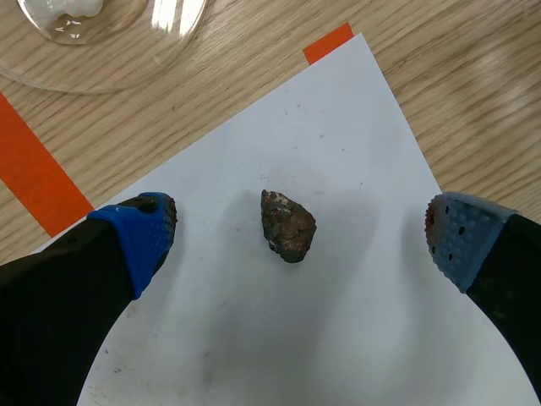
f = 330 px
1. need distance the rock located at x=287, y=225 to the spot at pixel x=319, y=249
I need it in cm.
My estimate is 3.0 centimeters.
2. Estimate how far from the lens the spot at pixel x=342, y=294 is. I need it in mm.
I'd say 140 millimeters.
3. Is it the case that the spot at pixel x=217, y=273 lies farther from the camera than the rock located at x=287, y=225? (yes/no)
Yes
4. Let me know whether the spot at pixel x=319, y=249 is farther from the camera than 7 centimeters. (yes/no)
Yes
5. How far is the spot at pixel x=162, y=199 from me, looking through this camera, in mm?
Close to 103 millimeters.
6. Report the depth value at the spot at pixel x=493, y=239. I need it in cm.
Depth: 8.3 centimeters.
